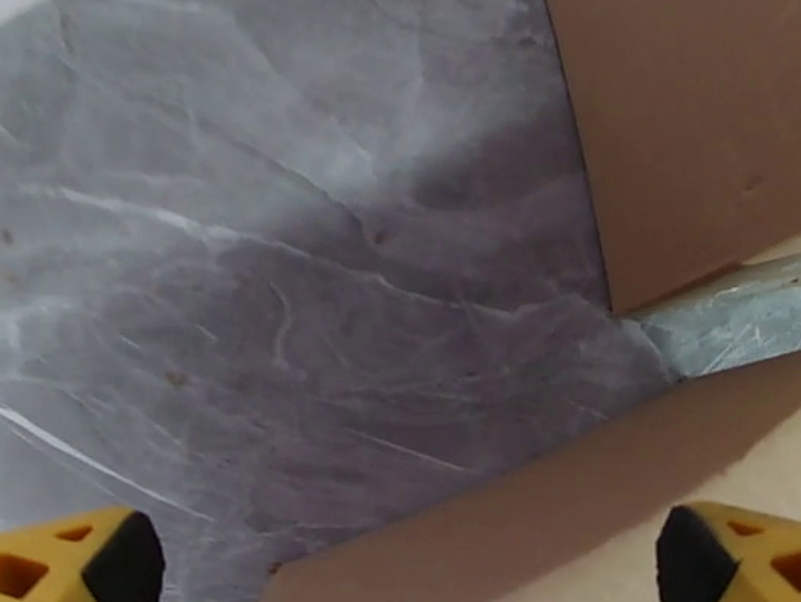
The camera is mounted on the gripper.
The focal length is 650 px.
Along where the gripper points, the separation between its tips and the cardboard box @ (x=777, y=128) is 0.11 m.
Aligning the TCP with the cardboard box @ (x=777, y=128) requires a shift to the right.
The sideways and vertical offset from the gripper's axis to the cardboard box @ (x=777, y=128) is 0.11 m to the right and 0.03 m up.
